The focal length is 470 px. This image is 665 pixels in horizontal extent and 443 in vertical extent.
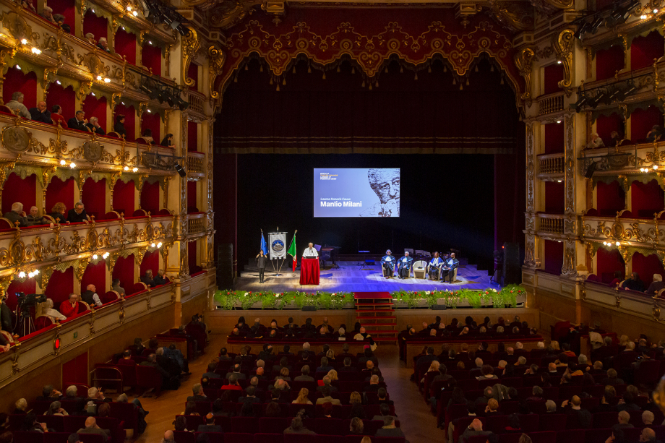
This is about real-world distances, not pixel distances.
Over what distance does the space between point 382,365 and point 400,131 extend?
36.3ft

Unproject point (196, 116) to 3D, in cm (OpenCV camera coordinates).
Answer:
(-548, -422, 1903)

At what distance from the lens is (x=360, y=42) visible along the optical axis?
1969 cm

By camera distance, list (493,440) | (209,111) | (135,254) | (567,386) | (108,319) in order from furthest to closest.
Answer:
(209,111)
(135,254)
(108,319)
(567,386)
(493,440)

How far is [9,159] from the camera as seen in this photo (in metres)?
10.2

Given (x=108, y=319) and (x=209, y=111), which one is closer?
(x=108, y=319)

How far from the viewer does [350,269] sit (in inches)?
973

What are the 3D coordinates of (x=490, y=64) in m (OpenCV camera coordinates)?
(7.03, -6.99, 21.06)

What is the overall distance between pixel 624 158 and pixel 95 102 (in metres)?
17.2

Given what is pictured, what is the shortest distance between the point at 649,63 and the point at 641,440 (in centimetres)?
1421

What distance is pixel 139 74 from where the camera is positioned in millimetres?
15625

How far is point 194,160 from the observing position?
1914 cm

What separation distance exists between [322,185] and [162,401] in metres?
14.6

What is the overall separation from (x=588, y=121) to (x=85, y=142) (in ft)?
55.6

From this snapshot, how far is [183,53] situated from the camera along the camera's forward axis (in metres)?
17.8

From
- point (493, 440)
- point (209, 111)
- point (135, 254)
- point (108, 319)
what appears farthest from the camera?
point (209, 111)

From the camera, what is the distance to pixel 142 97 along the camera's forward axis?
16.0m

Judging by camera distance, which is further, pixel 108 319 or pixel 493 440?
pixel 108 319

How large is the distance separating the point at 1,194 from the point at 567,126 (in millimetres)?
18034

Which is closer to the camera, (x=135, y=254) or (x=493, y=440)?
(x=493, y=440)

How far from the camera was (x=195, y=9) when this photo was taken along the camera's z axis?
707 inches

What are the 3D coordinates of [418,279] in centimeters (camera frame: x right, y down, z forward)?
(407, 275, 2247)

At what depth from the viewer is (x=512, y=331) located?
15.1 metres
